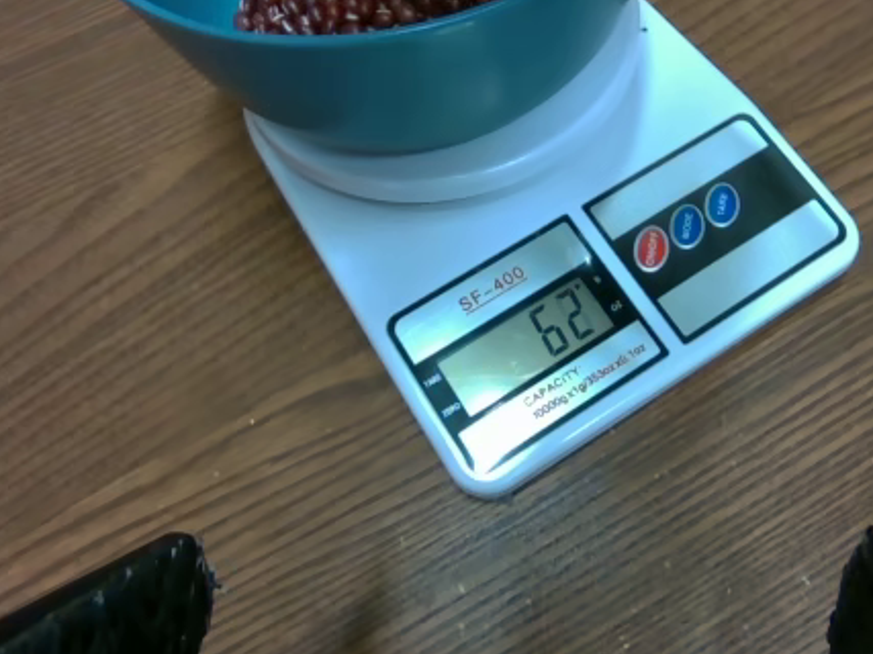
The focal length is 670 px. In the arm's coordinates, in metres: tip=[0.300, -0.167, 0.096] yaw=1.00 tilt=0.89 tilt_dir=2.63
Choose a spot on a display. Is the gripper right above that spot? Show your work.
Display: at (561, 323)
Where the gripper would land: (553, 608)
Offset right in the picture ~ 0.002 m
Offset up in the picture ~ 0.080 m
Picture right, in the arm's axes = (cos(yaw), sin(yaw)) = (cos(1.00), sin(1.00)) = (0.540, 0.841)
Picture up, in the arm's axes = (-sin(yaw), cos(yaw)) = (-0.841, 0.540)
Move = offset right * picture right + offset up * picture up = 0.002 * (0.540, 0.841) + 0.080 * (-0.841, 0.540) = (-0.066, 0.045) m
Goal = tip + move = (0.300, -0.167) + (-0.066, 0.045) = (0.234, -0.122) m
Length of the move = sqrt((-0.066)**2 + 0.045**2) = 0.080 m
Lined up (within 0.02 m)? 0.080 >= 0.02, so no
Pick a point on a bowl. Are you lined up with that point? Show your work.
Bowl: at (401, 90)
Where the gripper would land: (553, 608)
Offset right in the picture ~ -0.034 m
Offset up in the picture ~ 0.112 m
Picture right, in the arm's axes = (cos(yaw), sin(yaw)) = (cos(1.00), sin(1.00)) = (0.540, 0.841)
Picture up, in the arm's axes = (-sin(yaw), cos(yaw)) = (-0.841, 0.540)
Move = offset right * picture right + offset up * picture up = -0.034 * (0.540, 0.841) + 0.112 * (-0.841, 0.540) = (-0.113, 0.032) m
Goal = tip + move = (0.300, -0.167) + (-0.113, 0.032) = (0.187, -0.135) m
Length of the move = sqrt((-0.113)**2 + 0.032**2) = 0.117 m
Lined up (within 0.02 m)? 0.117 >= 0.02, so no
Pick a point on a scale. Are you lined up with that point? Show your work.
Scale: at (565, 254)
Where the gripper would land: (553, 608)
Offset right in the picture ~ 0.004 m
Offset up in the picture ~ 0.103 m
Picture right, in the arm's axes = (cos(yaw), sin(yaw)) = (cos(1.00), sin(1.00)) = (0.540, 0.841)
Picture up, in the arm's axes = (-sin(yaw), cos(yaw)) = (-0.841, 0.540)
Move = offset right * picture right + offset up * picture up = 0.004 * (0.540, 0.841) + 0.103 * (-0.841, 0.540) = (-0.084, 0.059) m
Goal = tip + move = (0.300, -0.167) + (-0.084, 0.059) = (0.216, -0.108) m
Length of the move = sqrt((-0.084)**2 + 0.059**2) = 0.103 m
Lined up (within 0.02 m)? 0.103 >= 0.02, so no
